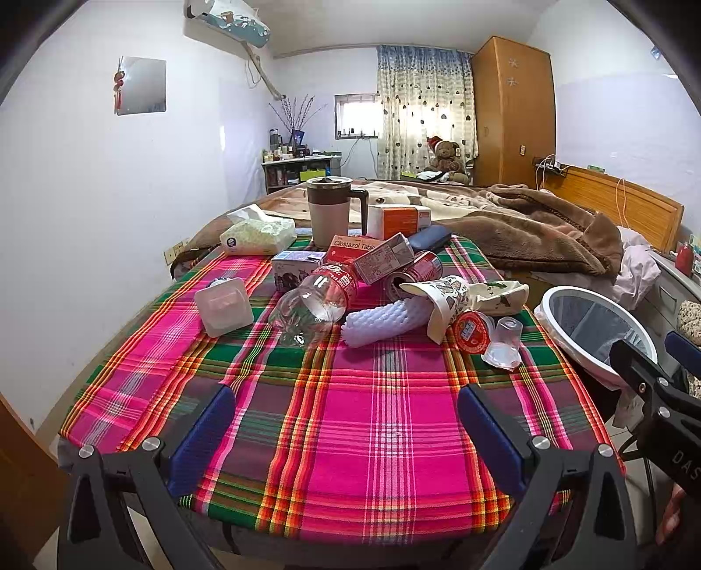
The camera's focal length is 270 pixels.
Prompt: Depth estimate for the tissue pack at [259, 237], please.
Response: Roughly 0.480 m

Prompt: Camera distance of the red-lidded cup at [471, 331]?
Response: Roughly 0.251 m

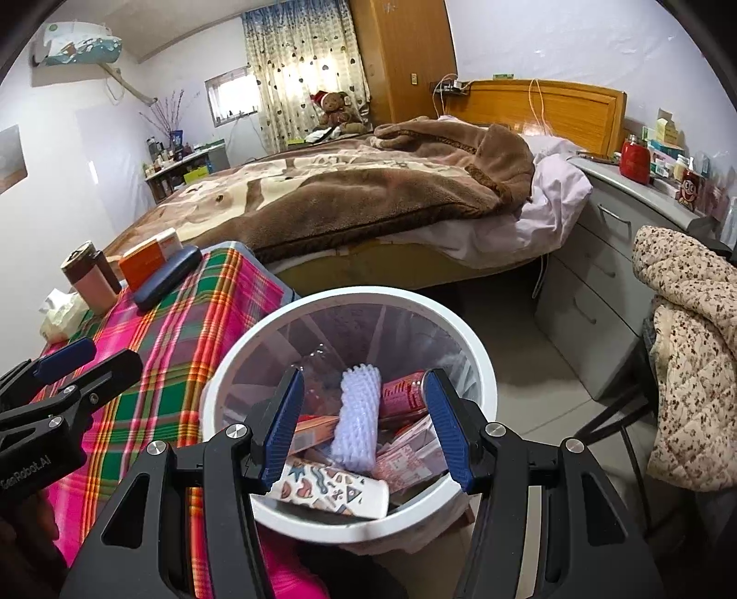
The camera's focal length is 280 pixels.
Prompt: Depth estimate for the bin at [479, 369], please.
Response: Roughly 0.198 m

Prompt: Camera distance of the red can at [403, 392]?
Response: Roughly 0.250 m

